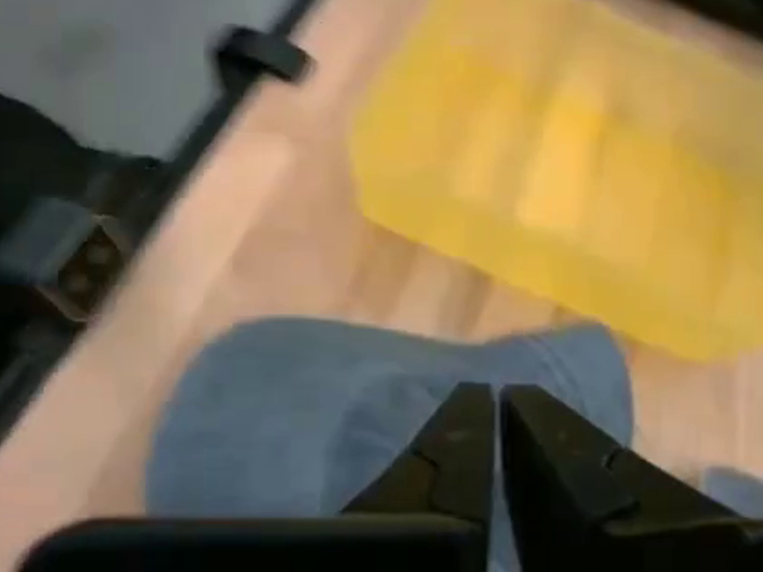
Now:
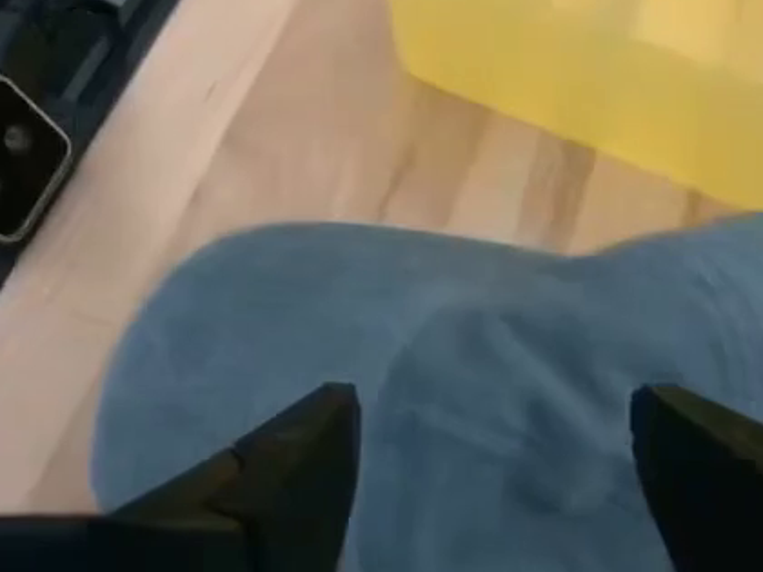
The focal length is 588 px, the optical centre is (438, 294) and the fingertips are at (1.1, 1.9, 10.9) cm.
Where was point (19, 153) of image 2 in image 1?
[96, 264]
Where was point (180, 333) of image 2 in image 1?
[211, 388]
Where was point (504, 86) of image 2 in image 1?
[431, 233]
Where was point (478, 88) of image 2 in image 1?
[414, 232]
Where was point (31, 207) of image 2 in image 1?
[97, 300]
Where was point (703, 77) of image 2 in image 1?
[559, 246]
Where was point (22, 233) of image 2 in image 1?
[88, 317]
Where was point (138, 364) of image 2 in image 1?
[184, 408]
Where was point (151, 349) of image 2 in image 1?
[193, 398]
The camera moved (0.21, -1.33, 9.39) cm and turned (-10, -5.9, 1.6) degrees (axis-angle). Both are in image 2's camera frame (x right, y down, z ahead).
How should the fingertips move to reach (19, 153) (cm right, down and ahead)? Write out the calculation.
In image 1: (96, 264)
Lens distortion: small
With the camera's turn undone = (96, 264) rotated by (10, 5.9, -1.6) degrees = (164, 172)
Disparity in x = 164 - 19 = 145 px
Pixels from centre = 164 - 438 = -274 px
Depth = (focal length · move right - pixels from centre · move ahead) / disparity = (588 · 0.21 - (-274) · 9.39) / 145 = (123.48 - (-2572.86)) / 145 = 2696.34 / 145 = 18.6 cm
Right of the camera ≈ -13.5 cm
Down from the camera ≈ -4.5 cm
Offset = (right, down, depth) - fingertips = (-13.5, -4.5, 18.6) - (1.1, 1.9, 10.9) = (-14.6, -6.4, 7.7) cm
Between the fingers? no
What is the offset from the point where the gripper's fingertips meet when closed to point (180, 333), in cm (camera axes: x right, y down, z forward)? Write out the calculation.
In image 1: (211, 388)
Lens distortion: small
With the camera's turn undone = (211, 388) rotated by (10, 5.9, -1.6) degrees = (282, 288)
Disparity in x = 282 - 180 = 102 px
Pixels from centre = 282 - 438 = -156 px
Depth = (focal length · move right - pixels from centre · move ahead) / disparity = (588 · 0.21 - (-156) · 9.39) / 102 = (123.48 - (-1464.84)) / 102 = 1588.32 / 102 = 15.6 cm
Right of the camera = (x - centre x) · depth / focal length = (180 - 438) · 15.6 / 588 = -6.8 cm
Down from the camera = (y - centre y) · depth / focal length = (333 - 294) · 15.6 / 588 = 1.0 cm
Offset = (right, down, depth) - fingertips = (-6.8, 1.0, 15.6) - (1.1, 1.9, 10.9) = (-7.9, -0.9, 4.7) cm
Between the fingers? no
